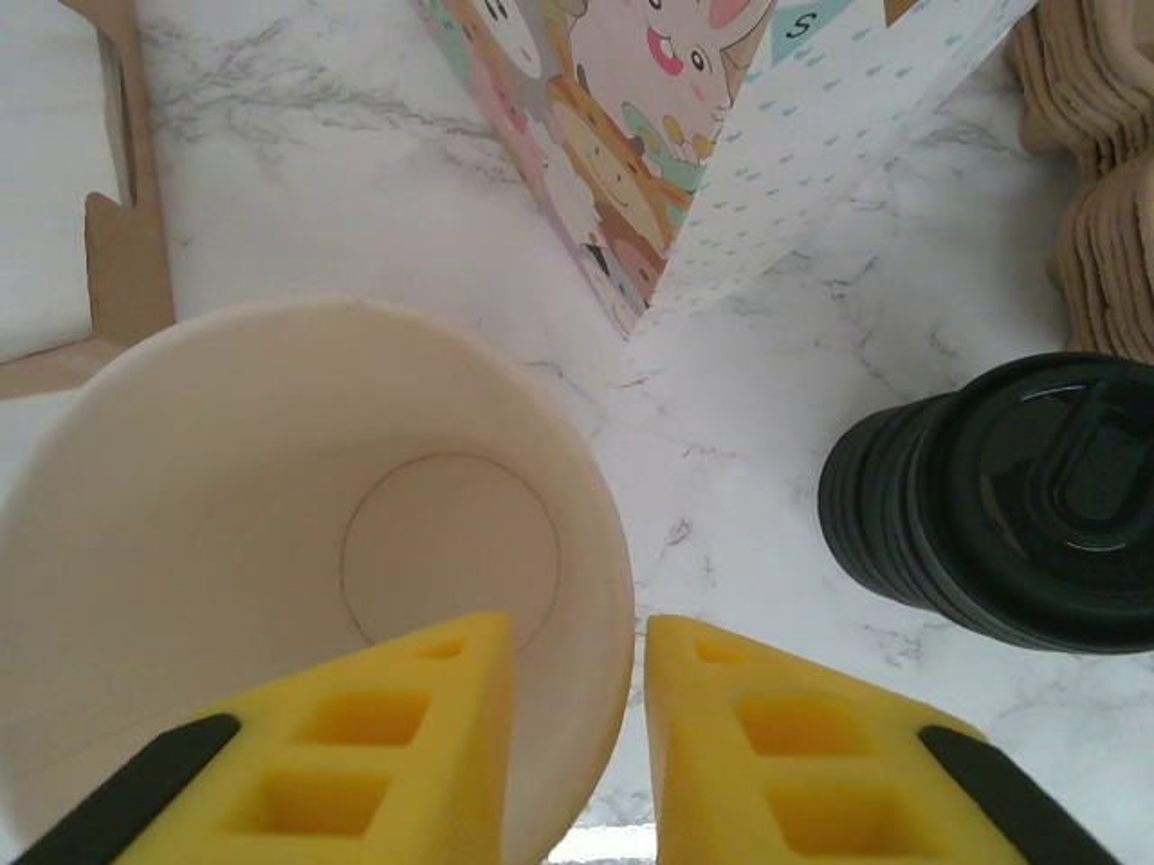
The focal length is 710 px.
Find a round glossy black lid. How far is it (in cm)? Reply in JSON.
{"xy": [1048, 478], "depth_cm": 19.5}
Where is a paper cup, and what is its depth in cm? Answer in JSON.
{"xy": [291, 485], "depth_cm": 15.0}
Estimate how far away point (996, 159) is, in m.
0.339
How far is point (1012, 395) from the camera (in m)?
0.208
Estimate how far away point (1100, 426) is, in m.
0.194
